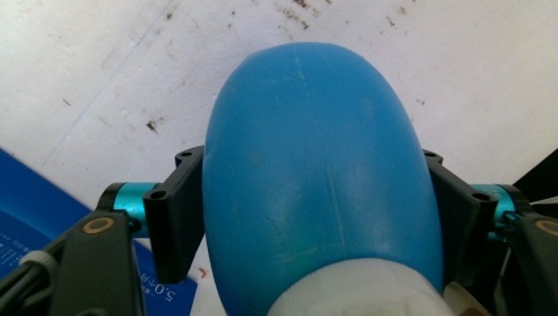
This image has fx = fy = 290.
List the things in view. A rounded blue object with a white part, black gripper parts with teal metallic pieces, a dark blue printed item, and a white surface with dark specks.
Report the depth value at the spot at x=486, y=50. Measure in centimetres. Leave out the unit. 20.9
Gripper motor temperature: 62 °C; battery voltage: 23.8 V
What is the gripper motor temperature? 62 °C
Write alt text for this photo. A rounded blue object with a white end sits between two black gripper fingers above a smudged white surface.
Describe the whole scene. A smooth, rounded blue object with a white part at the bottom fills the middle of the view, with black gripper parts on either side. Behind it is a white surface marked with dark specks and smudges. A dark blue item with pale printing lies at the lower left.
